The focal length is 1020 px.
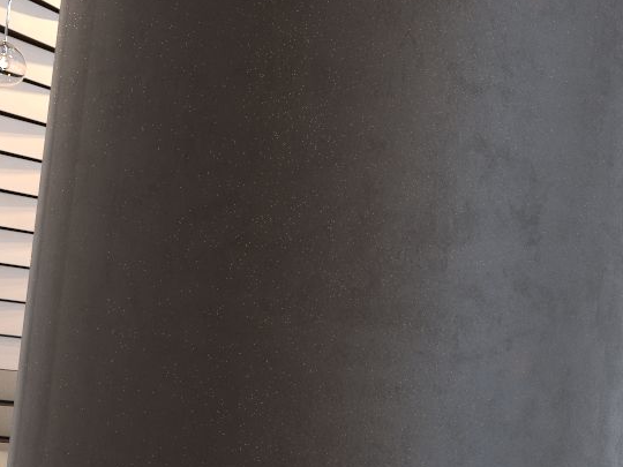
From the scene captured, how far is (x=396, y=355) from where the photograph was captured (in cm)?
44

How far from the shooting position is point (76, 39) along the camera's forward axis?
55 centimetres

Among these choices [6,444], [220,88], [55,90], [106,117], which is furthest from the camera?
[6,444]

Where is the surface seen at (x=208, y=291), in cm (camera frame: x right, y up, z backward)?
(-5, -3, -46)

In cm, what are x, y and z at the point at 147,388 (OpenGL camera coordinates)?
(-7, -7, -46)

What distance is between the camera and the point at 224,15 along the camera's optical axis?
48cm

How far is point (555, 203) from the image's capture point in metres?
0.47

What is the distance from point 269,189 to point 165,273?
6 centimetres

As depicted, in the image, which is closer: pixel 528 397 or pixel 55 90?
pixel 528 397

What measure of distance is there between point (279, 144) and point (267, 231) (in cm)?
4

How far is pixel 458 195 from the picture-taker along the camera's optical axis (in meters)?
0.45

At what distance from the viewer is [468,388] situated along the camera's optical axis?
0.44 meters

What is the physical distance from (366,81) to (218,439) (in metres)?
0.17

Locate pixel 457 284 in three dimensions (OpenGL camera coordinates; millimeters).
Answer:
(65, -22, -448)

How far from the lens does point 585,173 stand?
1.57ft

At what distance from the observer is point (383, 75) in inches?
17.9

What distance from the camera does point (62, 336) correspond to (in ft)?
1.66

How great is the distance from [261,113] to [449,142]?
84 millimetres

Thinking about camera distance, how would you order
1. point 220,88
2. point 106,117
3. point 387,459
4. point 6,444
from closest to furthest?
1. point 387,459
2. point 220,88
3. point 106,117
4. point 6,444

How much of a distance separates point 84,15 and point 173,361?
0.19 m

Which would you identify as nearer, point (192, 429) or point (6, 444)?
point (192, 429)

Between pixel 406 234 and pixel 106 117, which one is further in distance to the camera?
pixel 106 117

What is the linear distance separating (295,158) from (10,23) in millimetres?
4985
